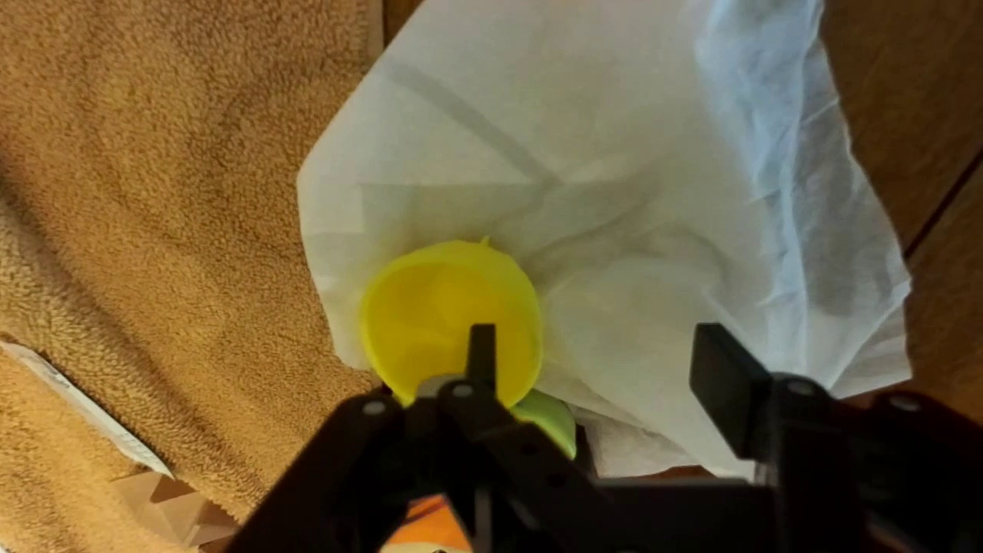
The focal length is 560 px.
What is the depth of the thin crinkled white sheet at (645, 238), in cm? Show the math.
Real size ~ 18.5 cm
Edge pixels: (302, 238), (897, 238)
Apparent size = 897 - 302 = 595 px
Depth = focal length * real size / apparent size = 560 * 18.5 / 595 = 17.4 cm
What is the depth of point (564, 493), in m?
0.085
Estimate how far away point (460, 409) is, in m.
0.116
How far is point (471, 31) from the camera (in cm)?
15.7
